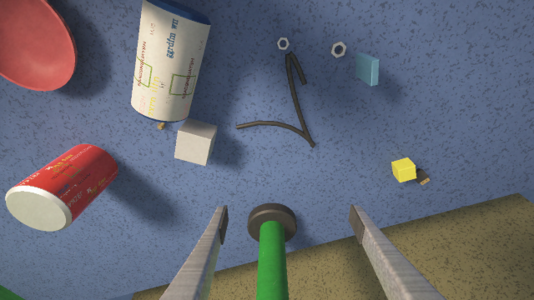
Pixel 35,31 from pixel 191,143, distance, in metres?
0.22
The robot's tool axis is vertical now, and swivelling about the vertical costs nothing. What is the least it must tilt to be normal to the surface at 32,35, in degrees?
0
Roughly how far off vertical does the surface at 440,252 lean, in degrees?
0
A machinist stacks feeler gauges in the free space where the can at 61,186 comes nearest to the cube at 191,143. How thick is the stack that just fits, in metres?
0.12
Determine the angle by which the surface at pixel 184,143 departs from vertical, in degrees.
90
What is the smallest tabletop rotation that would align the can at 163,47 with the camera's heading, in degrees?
20
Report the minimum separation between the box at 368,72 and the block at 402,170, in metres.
0.15
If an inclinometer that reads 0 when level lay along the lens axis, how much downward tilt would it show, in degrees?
60
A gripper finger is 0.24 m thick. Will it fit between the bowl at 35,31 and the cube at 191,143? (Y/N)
N
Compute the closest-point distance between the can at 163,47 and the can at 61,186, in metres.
0.12
